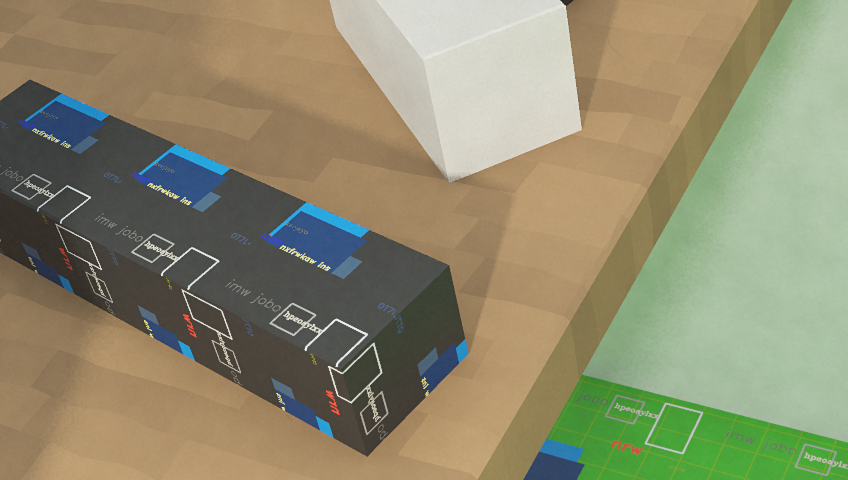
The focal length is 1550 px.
Prompt: Measure how far the box at (226, 267) and the point at (692, 427) are from each other.
Response: 124.8 centimetres.

Prompt: Need the closer of the box at (226, 267) and the point at (225, 159) to the camera.
Response: The box at (226, 267).

Prompt: Quick one: how much further out is the point at (11, 68) than the point at (524, 86)?
Response: 11.3 centimetres.

Prompt: Tell me how far it is between the point at (11, 68) and the point at (524, 86).
Response: 22.9 centimetres.

Prompt: How far away from the viewer does the point at (692, 427) sit?
Response: 163.8 centimetres.

Prompt: Looking at this photo, what's the depth of the point at (816, 269)?
Response: 144.9 centimetres.

